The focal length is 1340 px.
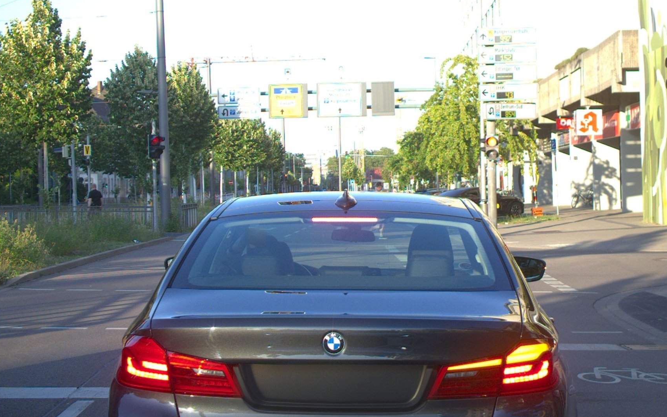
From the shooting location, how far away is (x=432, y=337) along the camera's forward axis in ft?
14.9

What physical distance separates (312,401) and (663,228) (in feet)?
121

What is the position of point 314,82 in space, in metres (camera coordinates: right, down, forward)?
(-1.10, -7.20, 77.21)

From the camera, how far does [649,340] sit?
13343 millimetres

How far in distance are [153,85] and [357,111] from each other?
25.1 m

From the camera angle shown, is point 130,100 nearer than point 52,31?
No

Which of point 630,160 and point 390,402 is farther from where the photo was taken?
point 630,160

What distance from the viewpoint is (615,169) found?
62.4 meters

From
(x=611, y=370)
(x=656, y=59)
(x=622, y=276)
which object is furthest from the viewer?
(x=656, y=59)

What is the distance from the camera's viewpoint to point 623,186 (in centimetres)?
6238

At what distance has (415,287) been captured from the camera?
494 cm

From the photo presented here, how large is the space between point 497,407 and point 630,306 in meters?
12.6

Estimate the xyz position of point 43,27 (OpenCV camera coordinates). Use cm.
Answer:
(-744, -463, 3435)

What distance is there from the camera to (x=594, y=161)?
69.6m

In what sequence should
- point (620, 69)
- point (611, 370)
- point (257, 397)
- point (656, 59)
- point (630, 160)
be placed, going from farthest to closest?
point (630, 160) > point (620, 69) > point (656, 59) > point (611, 370) > point (257, 397)

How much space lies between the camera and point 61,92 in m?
34.1

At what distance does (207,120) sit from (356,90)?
15.0m

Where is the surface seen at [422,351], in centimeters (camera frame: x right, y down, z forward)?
(30, 48, 450)

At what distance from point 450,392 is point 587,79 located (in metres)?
54.6

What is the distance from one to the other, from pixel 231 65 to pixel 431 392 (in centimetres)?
7114

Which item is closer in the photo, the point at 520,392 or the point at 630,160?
the point at 520,392

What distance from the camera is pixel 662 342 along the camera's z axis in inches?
522

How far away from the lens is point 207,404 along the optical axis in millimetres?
4628
